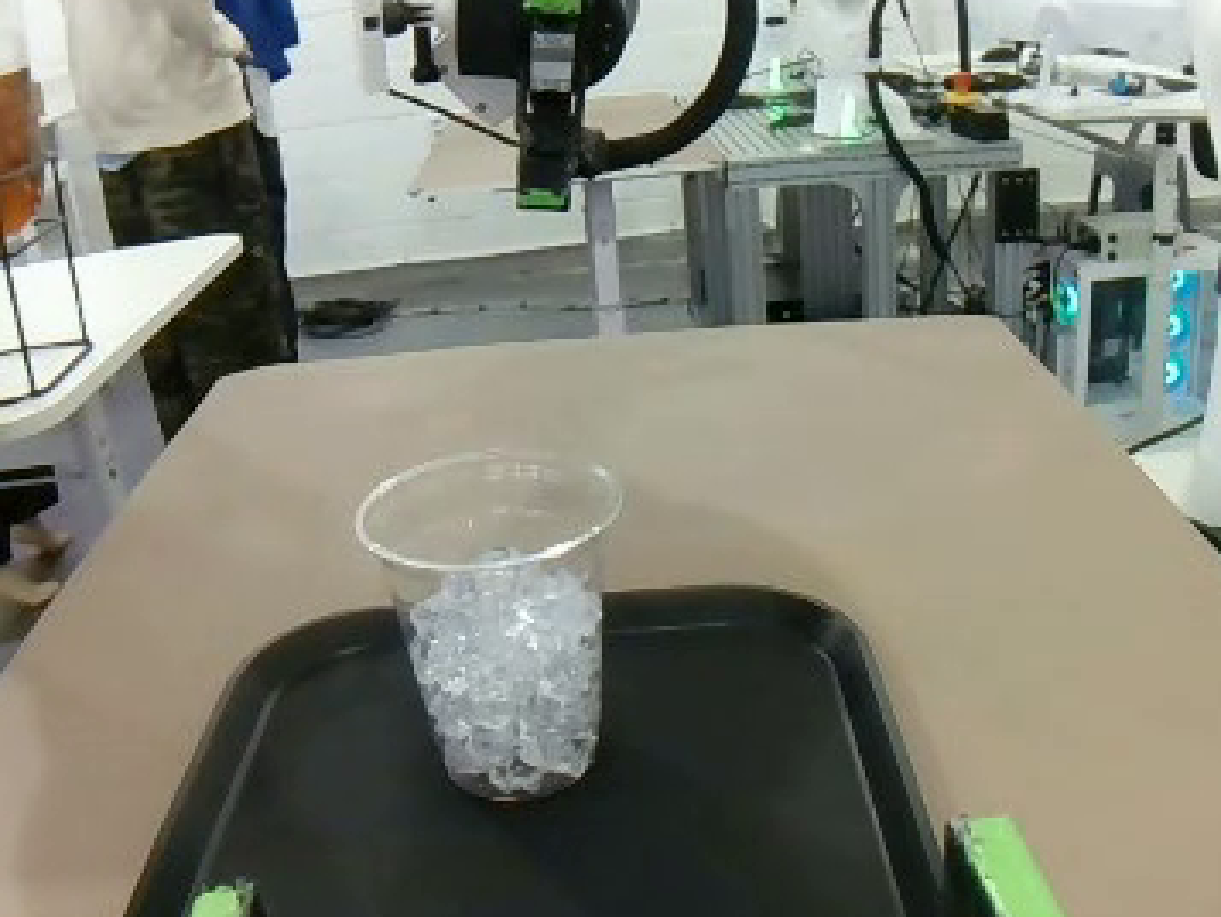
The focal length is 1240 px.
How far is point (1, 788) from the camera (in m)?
0.469
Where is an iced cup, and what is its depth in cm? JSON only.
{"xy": [477, 631], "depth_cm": 39.6}
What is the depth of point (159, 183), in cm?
209.9
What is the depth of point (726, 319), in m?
2.726
